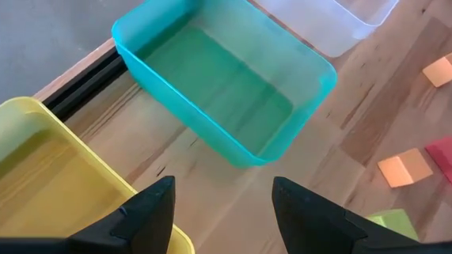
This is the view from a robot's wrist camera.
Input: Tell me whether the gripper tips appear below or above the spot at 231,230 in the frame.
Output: The gripper tips appear above the spot at 231,230 in the frame.
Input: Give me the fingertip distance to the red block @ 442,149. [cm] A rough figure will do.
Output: I'd put it at 32 cm.
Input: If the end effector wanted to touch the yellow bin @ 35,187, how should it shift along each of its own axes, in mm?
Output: You'd move 167 mm to the left, 61 mm down and 110 mm forward.
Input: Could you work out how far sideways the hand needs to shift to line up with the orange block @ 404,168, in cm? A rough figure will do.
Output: 19 cm to the right, approximately.
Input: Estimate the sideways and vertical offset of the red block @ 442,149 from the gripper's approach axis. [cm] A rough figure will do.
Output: To line the gripper up with the red block @ 442,149 in its own frame, it should move 26 cm to the right and 5 cm down.
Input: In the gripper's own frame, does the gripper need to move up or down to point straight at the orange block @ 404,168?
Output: Go down.
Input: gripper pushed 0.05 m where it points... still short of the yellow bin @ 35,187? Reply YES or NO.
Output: YES
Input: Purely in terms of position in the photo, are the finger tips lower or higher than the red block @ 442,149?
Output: In the photo, the finger tips appear lower than the red block @ 442,149.
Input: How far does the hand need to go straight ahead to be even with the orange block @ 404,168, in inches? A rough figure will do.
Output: 6 in forward.
